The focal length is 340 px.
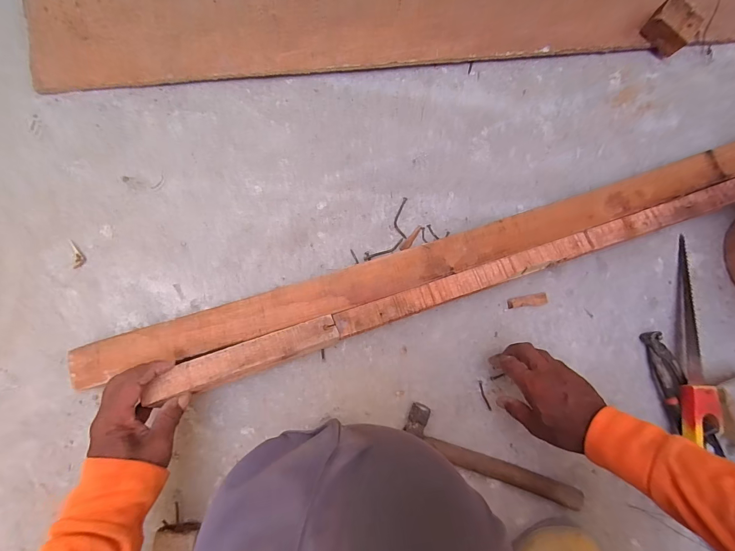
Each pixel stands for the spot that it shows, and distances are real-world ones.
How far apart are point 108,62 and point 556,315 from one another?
2.589ft

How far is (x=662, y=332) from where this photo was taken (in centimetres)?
56.5

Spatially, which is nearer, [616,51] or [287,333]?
[287,333]

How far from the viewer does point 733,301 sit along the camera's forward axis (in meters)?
0.59

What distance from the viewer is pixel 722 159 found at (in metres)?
0.56

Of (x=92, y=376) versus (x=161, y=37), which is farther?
(x=161, y=37)

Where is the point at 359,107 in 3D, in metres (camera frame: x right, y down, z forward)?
(-0.012, -0.276, 0.565)

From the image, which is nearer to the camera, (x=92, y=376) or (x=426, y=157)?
(x=92, y=376)

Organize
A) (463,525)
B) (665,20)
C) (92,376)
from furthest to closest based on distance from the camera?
1. (665,20)
2. (92,376)
3. (463,525)

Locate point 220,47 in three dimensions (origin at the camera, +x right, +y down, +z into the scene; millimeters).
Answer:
(-224, -347, 525)

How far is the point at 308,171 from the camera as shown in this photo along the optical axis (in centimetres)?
54.3

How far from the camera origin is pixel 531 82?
23.89 inches

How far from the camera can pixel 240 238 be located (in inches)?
20.32

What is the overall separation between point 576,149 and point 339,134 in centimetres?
41.3

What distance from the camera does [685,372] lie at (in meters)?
0.54

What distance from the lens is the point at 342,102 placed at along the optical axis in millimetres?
562

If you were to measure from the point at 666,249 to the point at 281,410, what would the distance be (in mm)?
697

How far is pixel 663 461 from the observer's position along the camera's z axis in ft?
1.05

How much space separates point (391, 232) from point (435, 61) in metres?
0.30

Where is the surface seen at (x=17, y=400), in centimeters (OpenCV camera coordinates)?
(-46.2, 16.6, 45.6)

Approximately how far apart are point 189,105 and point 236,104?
69 millimetres

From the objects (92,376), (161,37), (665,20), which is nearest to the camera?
(92,376)

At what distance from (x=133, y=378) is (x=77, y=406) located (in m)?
0.17
